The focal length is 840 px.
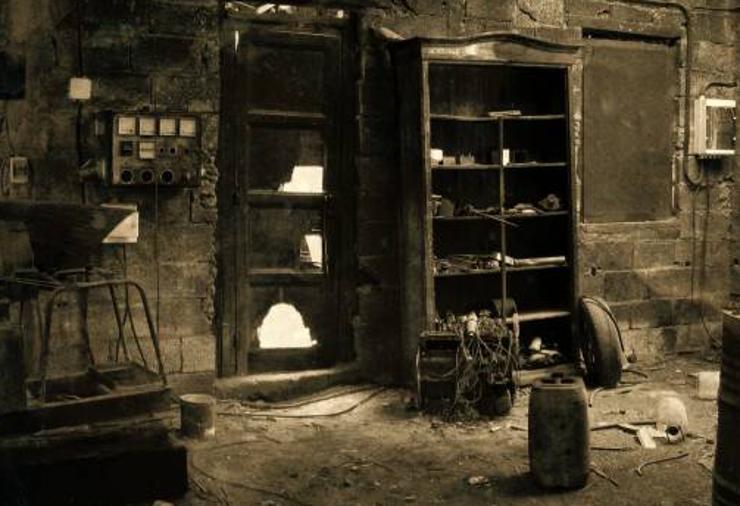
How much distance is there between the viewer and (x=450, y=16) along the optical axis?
5376 millimetres

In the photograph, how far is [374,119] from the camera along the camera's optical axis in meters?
5.20

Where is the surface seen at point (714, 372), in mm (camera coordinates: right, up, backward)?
(2128, -740, -5291)

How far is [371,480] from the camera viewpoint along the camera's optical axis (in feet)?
12.4

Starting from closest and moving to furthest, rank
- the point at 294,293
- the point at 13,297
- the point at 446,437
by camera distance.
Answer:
the point at 13,297 → the point at 446,437 → the point at 294,293

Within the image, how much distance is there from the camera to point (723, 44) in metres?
6.38

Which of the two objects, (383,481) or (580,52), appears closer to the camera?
(383,481)

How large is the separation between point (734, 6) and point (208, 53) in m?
4.09

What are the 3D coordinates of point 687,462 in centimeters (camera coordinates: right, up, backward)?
(149, -98, -403)

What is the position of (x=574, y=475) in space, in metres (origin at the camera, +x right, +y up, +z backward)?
(0.86, -0.94, -3.60)

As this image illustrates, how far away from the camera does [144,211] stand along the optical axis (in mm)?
4616

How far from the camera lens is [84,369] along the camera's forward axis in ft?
14.6

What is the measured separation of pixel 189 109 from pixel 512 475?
260 centimetres

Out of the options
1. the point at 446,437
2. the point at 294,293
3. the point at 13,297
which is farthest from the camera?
the point at 294,293

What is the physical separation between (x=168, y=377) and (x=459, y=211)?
200cm

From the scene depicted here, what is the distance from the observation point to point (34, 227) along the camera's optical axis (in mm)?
3577

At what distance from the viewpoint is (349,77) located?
5193 mm

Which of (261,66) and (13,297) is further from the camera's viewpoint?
(261,66)

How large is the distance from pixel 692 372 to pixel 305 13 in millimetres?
3536

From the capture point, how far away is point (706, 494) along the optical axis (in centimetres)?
363

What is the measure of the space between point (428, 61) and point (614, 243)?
6.70 feet

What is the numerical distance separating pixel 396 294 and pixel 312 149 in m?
1.05

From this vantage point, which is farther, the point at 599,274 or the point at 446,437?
the point at 599,274
